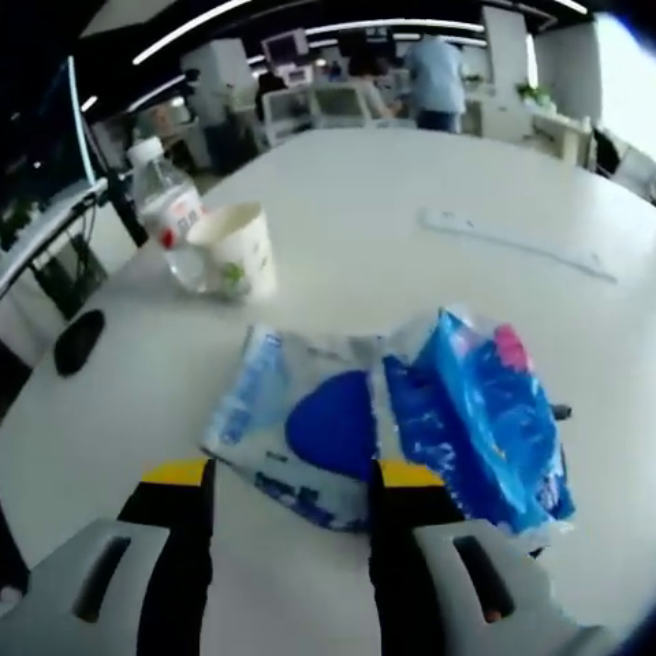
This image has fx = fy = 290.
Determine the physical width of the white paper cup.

In reality, the white paper cup is 6.3 cm wide.

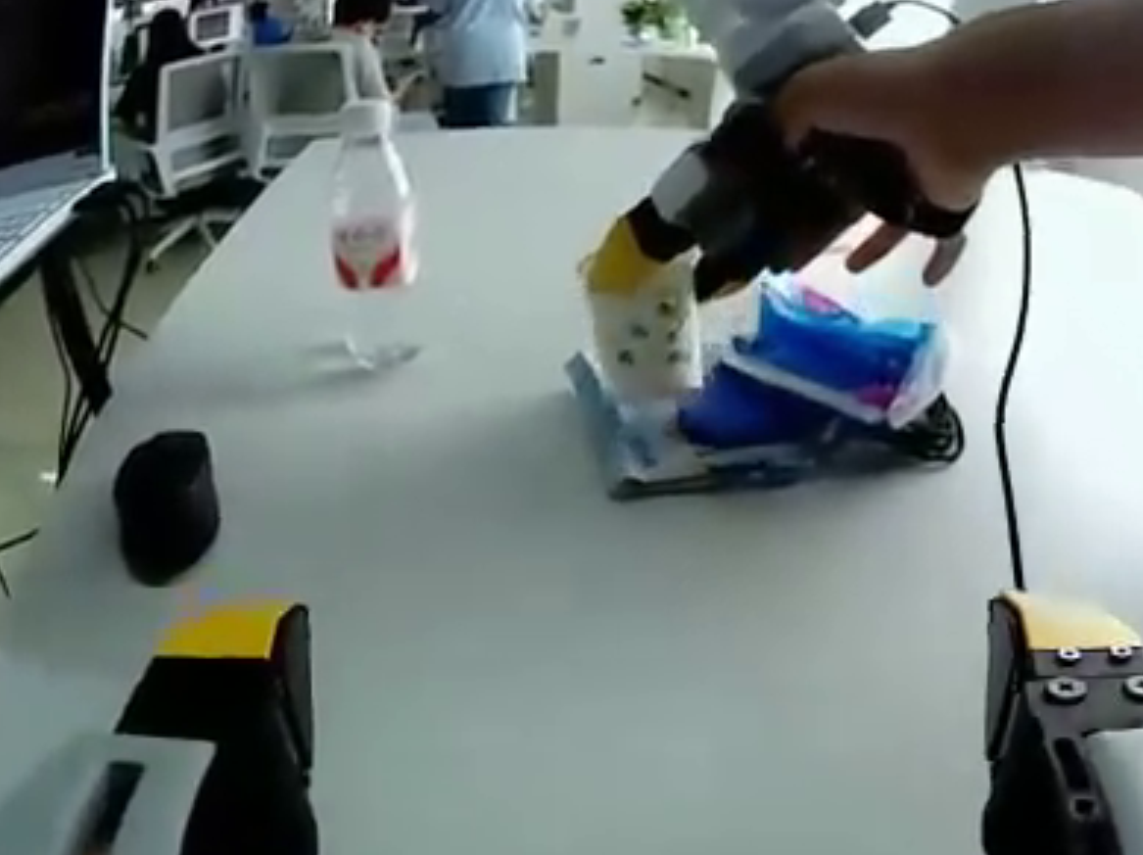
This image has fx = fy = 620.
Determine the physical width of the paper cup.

In reality, the paper cup is 5.5 cm wide.

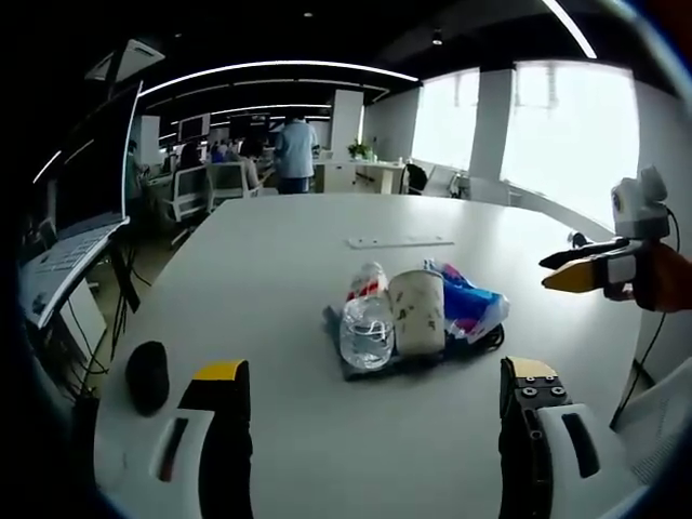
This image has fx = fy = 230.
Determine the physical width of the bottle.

In reality, the bottle is 5.7 cm wide.

